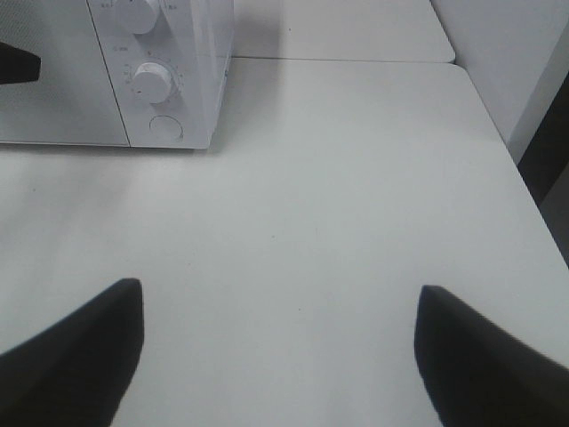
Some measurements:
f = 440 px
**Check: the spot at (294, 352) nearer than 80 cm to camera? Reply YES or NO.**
YES

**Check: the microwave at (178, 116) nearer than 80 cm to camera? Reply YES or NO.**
YES

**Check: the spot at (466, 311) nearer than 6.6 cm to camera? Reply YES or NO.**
NO

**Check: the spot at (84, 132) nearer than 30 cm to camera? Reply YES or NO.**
NO

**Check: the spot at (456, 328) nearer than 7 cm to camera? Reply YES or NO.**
NO

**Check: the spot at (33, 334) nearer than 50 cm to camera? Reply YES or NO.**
YES

